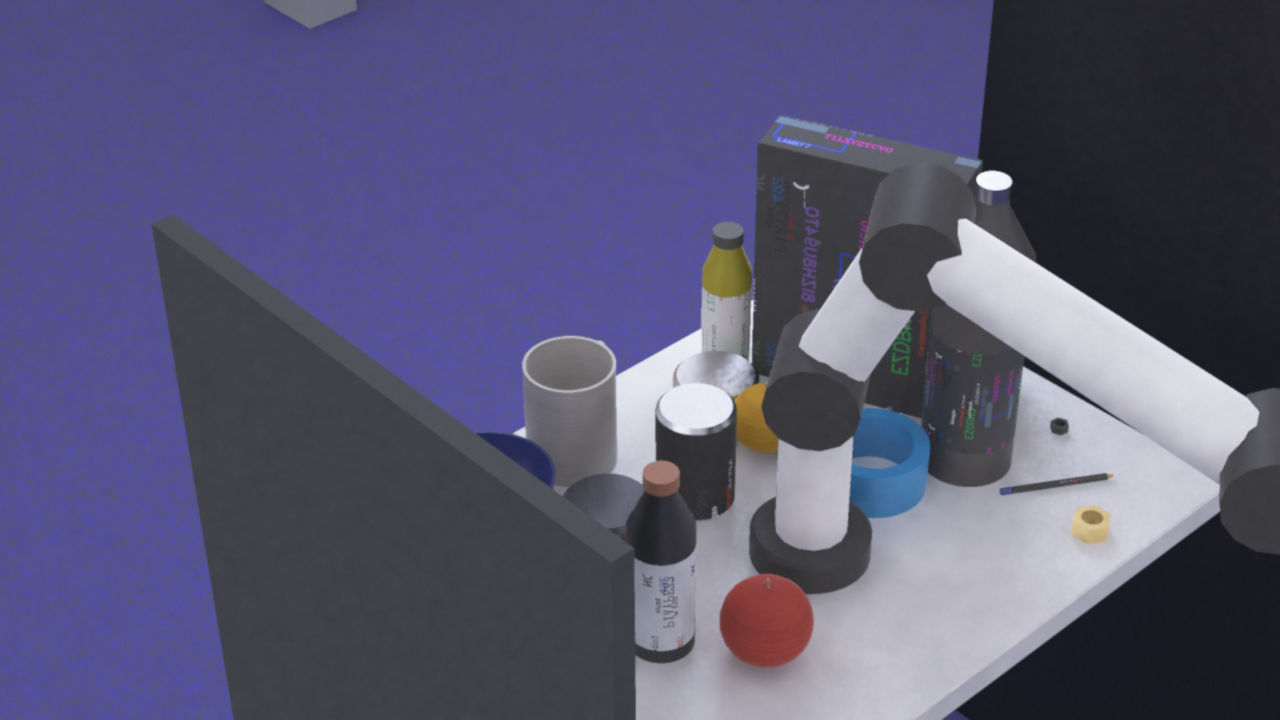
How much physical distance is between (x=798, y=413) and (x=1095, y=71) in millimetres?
693

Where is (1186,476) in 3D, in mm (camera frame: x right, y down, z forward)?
(515, 110, 2082)

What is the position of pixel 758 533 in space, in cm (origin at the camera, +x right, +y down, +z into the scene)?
(10.6, 15.5, 196.8)

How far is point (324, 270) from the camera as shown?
12.624 feet

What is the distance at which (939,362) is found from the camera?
6.589 ft

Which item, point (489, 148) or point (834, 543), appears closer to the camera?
point (834, 543)

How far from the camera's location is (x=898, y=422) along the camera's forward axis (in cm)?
207.3

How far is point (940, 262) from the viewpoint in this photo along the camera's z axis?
5.659 ft

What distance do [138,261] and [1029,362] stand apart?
6.099 feet

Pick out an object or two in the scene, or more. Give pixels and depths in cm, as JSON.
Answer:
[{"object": "can", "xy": [699, 445], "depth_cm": 197.5}]

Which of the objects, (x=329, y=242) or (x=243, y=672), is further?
(x=329, y=242)

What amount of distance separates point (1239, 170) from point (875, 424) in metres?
0.488

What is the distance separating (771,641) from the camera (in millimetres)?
1837

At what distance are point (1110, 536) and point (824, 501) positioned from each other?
289 millimetres

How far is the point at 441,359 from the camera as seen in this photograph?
11.936 feet

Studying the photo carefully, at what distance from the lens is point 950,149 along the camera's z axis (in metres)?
4.157

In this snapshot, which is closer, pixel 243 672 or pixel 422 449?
pixel 422 449

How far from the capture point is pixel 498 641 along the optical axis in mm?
1580
